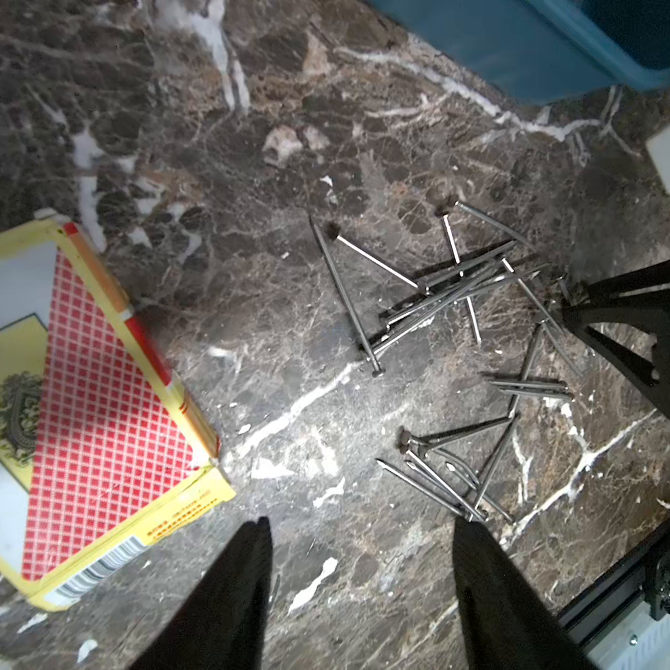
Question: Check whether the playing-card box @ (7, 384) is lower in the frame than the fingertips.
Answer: No.

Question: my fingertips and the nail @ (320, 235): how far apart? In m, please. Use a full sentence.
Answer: The distance separating the nail @ (320, 235) from the fingertips is 0.111 m.

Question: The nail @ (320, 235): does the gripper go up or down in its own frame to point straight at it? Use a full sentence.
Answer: In the gripper frame, the vertical direction toward the nail @ (320, 235) is up.

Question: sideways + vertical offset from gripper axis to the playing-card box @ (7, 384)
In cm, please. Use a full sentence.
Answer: The alignment correction needed for the playing-card box @ (7, 384) in the end effector's frame is 10.3 cm left and 2.4 cm up.

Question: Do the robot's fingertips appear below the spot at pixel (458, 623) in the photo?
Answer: No.

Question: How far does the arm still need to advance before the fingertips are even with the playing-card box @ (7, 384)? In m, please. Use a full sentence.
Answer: Measured along the approach axis, the fingertips are short of the playing-card box @ (7, 384) by 0.028 m.

